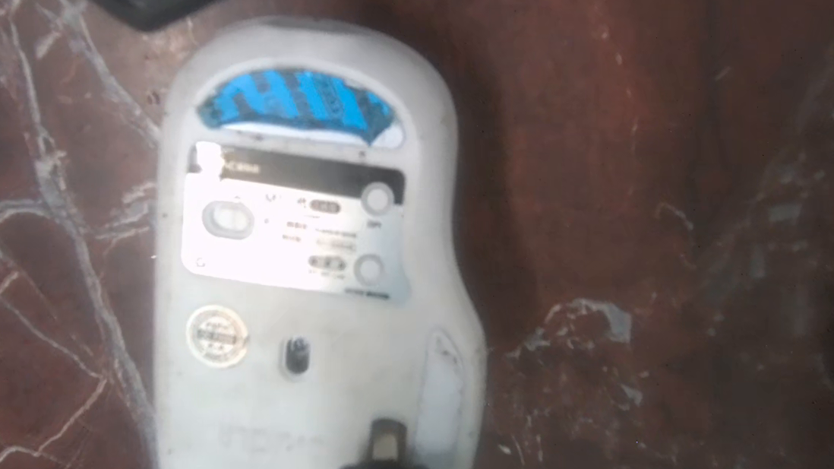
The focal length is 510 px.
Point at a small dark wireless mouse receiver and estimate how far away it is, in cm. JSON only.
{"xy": [388, 438], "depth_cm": 9.4}
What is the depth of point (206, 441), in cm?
10.0
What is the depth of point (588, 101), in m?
0.113
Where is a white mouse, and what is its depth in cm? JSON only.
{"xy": [302, 303], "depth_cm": 9.2}
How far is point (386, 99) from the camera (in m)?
0.085
